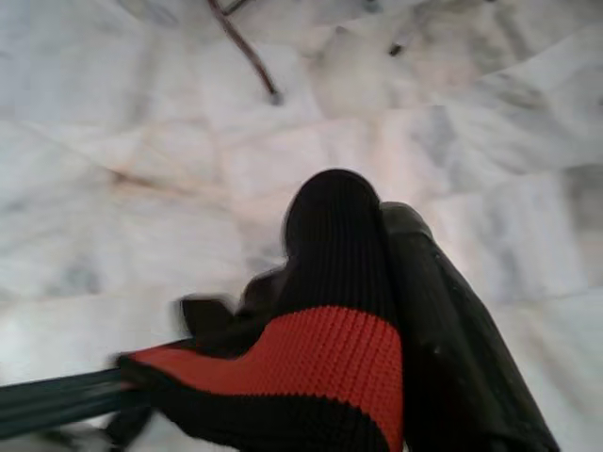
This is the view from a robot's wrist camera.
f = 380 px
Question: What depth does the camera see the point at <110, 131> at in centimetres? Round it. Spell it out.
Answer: Eighty-seven centimetres

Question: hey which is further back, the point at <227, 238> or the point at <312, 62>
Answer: The point at <312, 62>

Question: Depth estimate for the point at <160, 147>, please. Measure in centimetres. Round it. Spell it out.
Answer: Eighty-seven centimetres

